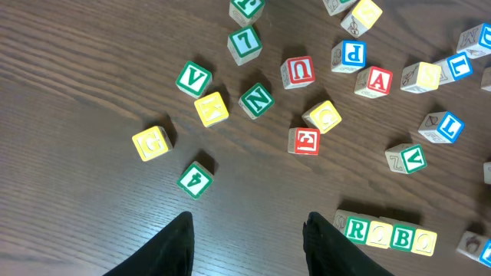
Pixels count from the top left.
Is the separation between the yellow cube located at (x=210, y=106) and the tool tip below 0.1 m? Yes or no? -> No.
Determine the axial distance between the fingertips and the pale yellow-faced cube located at (x=321, y=117). -> 0.201 m.
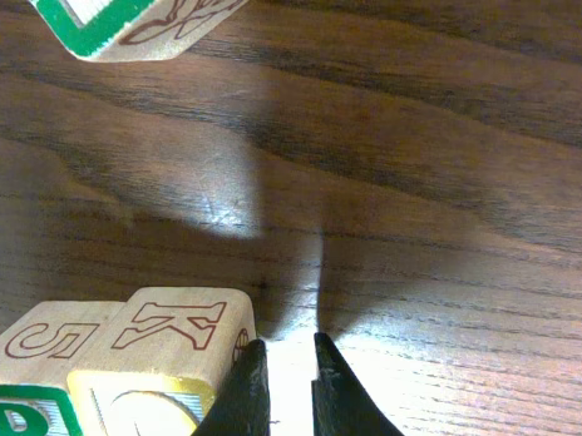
Is the separation between the pale yellow-faced cube located at (x=147, y=377) and the tool tip below 0.07 m? Yes or no? -> Yes.
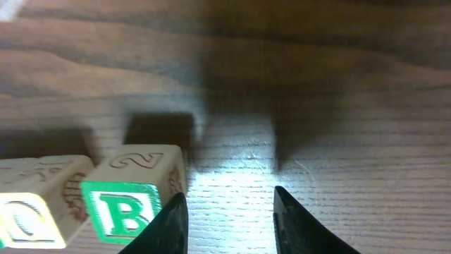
Is the separation between the green block located at (x=122, y=203) and the tool tip below 0.02 m? Yes or no? -> No.
